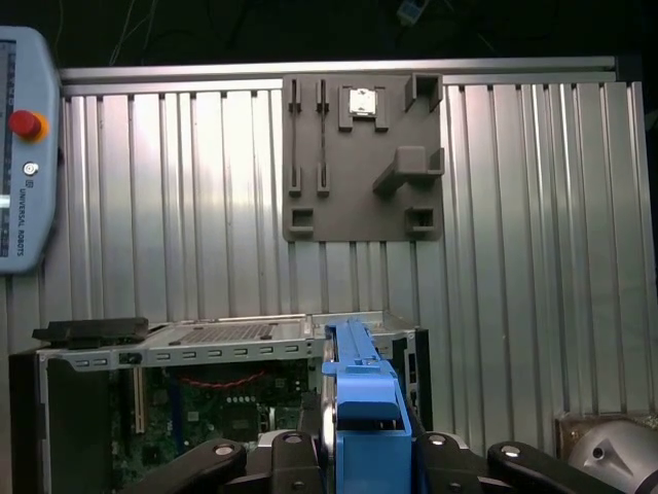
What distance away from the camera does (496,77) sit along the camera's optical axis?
553 millimetres

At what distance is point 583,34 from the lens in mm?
1393

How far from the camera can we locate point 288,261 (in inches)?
20.81

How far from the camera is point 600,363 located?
1.780ft

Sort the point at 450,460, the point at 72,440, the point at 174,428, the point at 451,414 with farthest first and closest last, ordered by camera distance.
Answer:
the point at 451,414 > the point at 174,428 > the point at 72,440 > the point at 450,460

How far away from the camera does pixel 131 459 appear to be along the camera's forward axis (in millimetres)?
493

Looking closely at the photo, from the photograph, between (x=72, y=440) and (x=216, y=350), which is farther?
(x=72, y=440)

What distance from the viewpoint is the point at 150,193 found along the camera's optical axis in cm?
52.4

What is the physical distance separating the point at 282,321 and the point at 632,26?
5.488 ft

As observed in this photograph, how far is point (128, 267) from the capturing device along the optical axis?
52.0 centimetres

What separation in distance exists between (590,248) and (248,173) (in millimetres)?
472

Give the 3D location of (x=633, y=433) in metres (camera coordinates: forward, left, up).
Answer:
(0.507, -0.384, -0.229)

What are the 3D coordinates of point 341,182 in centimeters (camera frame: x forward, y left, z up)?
(52.7, -1.7, 9.0)

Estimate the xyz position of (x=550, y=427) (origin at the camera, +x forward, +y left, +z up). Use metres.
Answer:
(0.537, -0.296, -0.234)

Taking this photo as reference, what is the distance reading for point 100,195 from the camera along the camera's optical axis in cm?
52.0

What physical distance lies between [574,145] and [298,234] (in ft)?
1.308

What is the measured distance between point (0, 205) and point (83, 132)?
13.1 centimetres

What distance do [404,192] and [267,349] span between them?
0.284 meters

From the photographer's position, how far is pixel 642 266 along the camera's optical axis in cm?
55.0

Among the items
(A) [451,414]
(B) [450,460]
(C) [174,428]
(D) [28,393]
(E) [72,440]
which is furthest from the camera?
(A) [451,414]

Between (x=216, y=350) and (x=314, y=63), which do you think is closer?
(x=216, y=350)

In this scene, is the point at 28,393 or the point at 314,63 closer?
the point at 28,393

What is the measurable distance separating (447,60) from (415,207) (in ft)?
0.729
